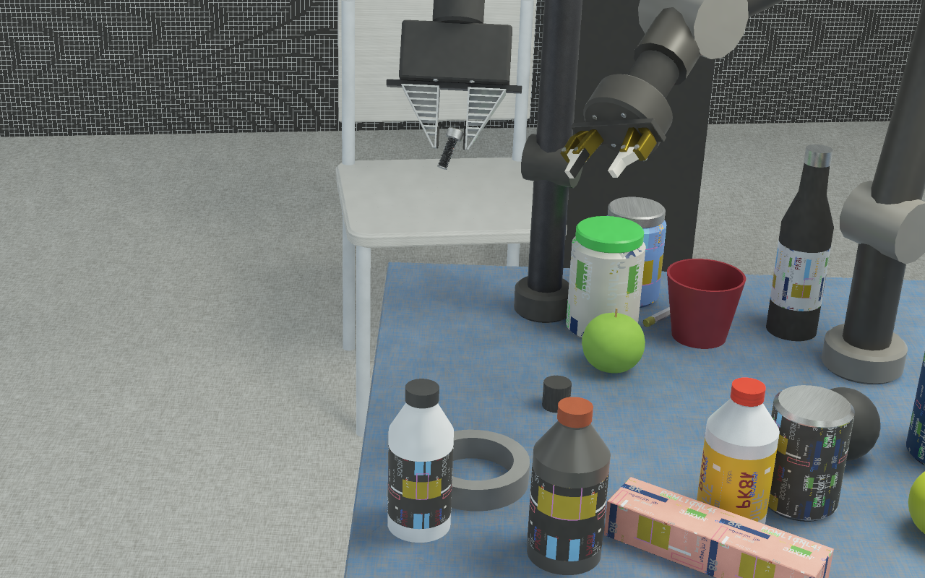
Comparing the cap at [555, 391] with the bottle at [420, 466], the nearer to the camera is the bottle.
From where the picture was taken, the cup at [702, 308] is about 1.6 m away.
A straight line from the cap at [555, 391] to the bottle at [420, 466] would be 0.3 m long.
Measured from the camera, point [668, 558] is 1.2 m away.
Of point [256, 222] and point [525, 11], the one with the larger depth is point [256, 222].
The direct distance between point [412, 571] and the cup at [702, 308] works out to 0.5 m.
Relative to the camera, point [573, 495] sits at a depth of 1.2 m.
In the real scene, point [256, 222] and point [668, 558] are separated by 2.8 m, point to point.
